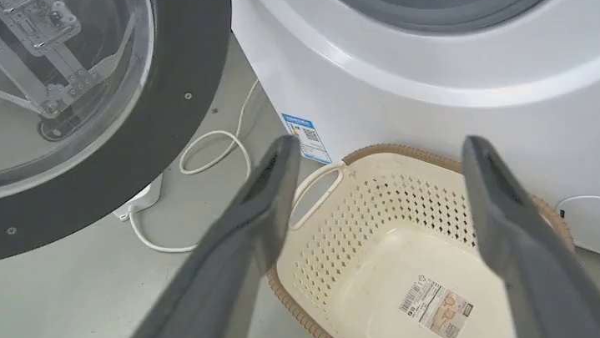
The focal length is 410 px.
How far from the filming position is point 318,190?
2.398 ft

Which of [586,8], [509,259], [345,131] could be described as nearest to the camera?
[509,259]

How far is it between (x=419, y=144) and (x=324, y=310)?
0.830 ft

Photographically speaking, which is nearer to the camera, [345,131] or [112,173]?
[112,173]

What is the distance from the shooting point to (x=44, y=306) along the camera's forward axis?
0.826 meters

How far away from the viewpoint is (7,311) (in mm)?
854

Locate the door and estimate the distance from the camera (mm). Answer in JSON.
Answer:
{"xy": [188, 37], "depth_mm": 452}

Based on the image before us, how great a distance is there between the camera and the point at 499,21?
33.3cm

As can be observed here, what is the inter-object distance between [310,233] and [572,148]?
1.058ft

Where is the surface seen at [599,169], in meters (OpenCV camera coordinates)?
(0.291, 0.003, 0.359)

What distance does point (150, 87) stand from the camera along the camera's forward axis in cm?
44.8

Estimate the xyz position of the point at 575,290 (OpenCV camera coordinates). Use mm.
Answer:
(46, 21, 64)

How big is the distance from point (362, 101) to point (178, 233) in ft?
1.537

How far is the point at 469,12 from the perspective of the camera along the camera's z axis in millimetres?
345

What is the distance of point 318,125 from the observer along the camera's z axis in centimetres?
64.5

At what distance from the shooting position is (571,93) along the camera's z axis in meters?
0.319

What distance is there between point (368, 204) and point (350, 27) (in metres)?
0.255

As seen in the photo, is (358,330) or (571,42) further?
(358,330)
